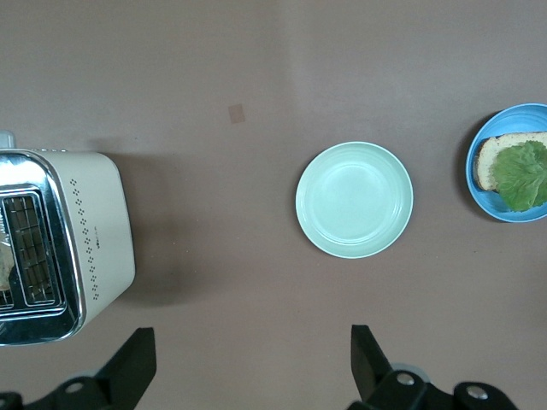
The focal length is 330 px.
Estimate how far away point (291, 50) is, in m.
0.543
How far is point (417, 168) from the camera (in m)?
0.574
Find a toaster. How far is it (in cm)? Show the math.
Position in the image: (86, 230)
Opposite edges: (67, 151), (67, 337)
Span in the image = 337 - 151 = 186 px
Physical span ≈ 25.0 cm
Depth = focal length * physical span / span in the image = 330 * 25.0 / 186 = 44.4 cm
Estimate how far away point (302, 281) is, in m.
0.605
